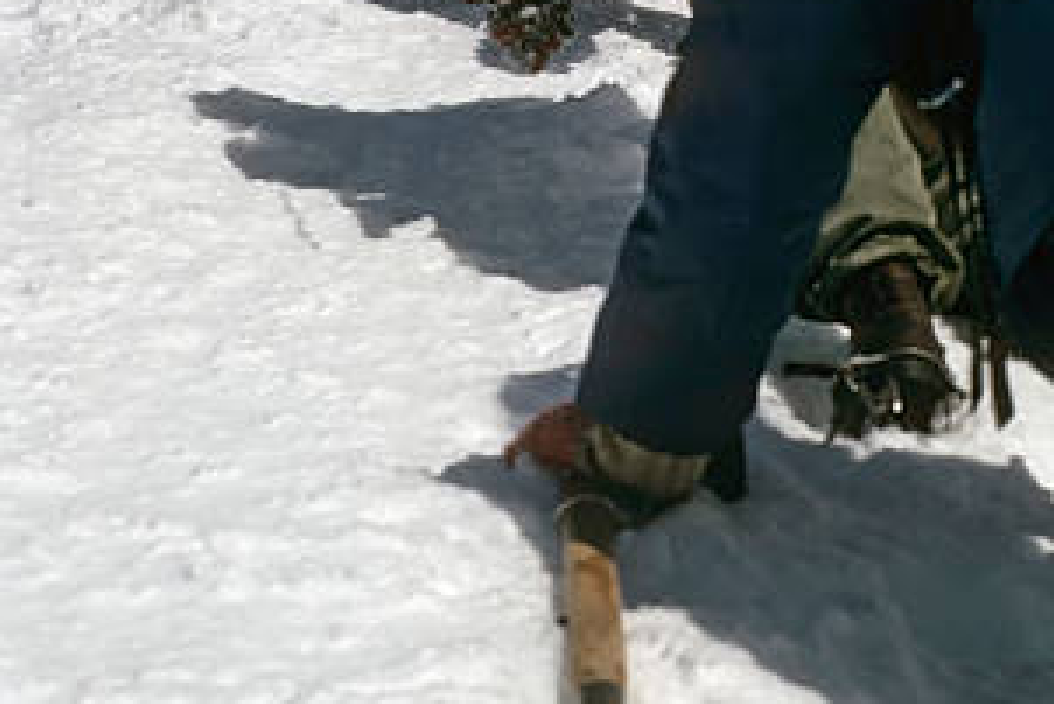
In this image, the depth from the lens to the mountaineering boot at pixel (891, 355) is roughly 2.58 meters.
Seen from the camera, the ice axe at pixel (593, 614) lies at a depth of 2.14 meters.
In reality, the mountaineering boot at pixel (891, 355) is 0.10 meters wide.
